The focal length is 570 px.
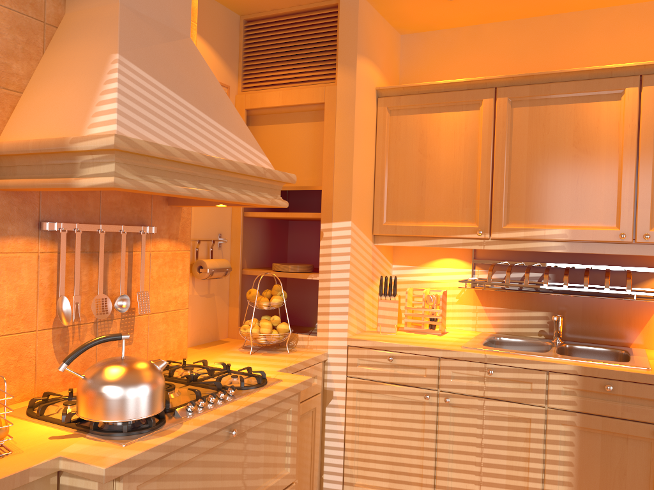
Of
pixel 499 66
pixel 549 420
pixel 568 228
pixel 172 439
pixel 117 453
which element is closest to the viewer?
pixel 117 453

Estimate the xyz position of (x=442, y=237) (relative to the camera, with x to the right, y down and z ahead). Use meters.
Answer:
(0.57, -0.04, 2.81)

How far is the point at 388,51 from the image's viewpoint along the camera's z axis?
10.0 feet

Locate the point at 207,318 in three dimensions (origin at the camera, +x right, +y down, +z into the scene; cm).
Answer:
(-60, 37, 287)

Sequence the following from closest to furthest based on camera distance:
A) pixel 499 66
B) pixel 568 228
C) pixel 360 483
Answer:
pixel 568 228 → pixel 360 483 → pixel 499 66

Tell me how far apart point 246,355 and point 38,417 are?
109 centimetres

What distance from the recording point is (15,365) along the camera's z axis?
5.85 ft

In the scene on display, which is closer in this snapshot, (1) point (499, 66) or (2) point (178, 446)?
(2) point (178, 446)

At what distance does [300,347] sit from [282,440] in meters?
0.75

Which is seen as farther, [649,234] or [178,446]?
[649,234]

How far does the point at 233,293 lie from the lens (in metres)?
3.01

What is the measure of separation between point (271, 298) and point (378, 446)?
33.9 inches

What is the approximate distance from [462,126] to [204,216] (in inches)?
52.7

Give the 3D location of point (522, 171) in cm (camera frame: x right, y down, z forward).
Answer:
(91, -34, 262)

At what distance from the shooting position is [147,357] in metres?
2.30

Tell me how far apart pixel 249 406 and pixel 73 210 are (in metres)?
0.90

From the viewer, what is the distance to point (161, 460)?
1523 mm

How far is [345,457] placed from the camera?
2.72 metres

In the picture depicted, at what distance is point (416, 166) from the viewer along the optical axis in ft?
9.35

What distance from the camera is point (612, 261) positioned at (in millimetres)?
2743

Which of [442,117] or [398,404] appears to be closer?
[398,404]

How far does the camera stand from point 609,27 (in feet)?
9.02

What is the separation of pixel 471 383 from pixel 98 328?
154cm
